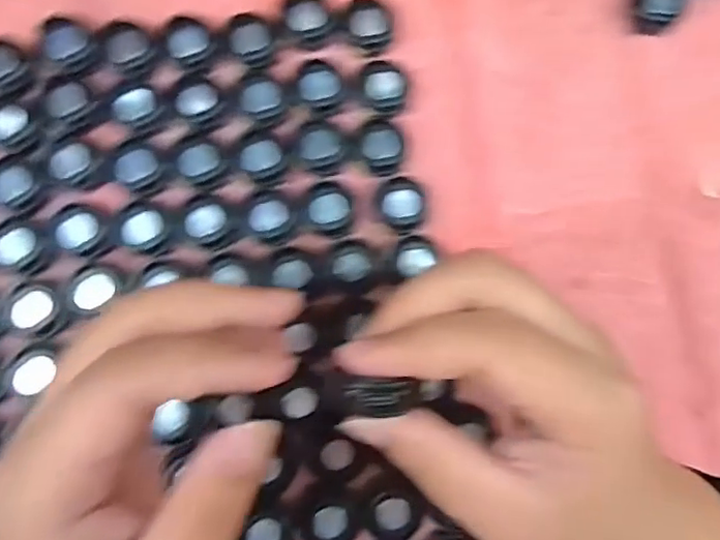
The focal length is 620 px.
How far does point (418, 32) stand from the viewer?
1.073ft

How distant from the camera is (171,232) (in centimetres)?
31.0

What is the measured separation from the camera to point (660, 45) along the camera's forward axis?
324 millimetres

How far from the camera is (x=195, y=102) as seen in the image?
312 millimetres

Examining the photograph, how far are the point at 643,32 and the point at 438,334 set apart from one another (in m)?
0.25

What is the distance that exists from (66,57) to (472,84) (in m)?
0.21

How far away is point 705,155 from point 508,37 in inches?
4.88

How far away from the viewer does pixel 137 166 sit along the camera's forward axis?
31.2cm

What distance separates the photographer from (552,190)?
326 mm

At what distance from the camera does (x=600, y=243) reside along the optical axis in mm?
325

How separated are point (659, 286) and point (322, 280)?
7.05 inches

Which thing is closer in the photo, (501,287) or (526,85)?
(501,287)

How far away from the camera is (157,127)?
0.32 m

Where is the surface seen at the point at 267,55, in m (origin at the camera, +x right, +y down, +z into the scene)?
(-0.047, -0.112, 0.317)

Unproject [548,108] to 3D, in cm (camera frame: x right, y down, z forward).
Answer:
(10.2, -8.8, 32.8)

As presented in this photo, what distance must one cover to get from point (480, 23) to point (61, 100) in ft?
0.72

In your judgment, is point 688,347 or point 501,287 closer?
point 501,287

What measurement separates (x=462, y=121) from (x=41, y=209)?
0.22 meters

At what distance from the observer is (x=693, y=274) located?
32.5cm

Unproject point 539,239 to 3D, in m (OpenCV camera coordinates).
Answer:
(0.095, -0.017, 0.323)

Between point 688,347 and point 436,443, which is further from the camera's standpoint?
point 688,347
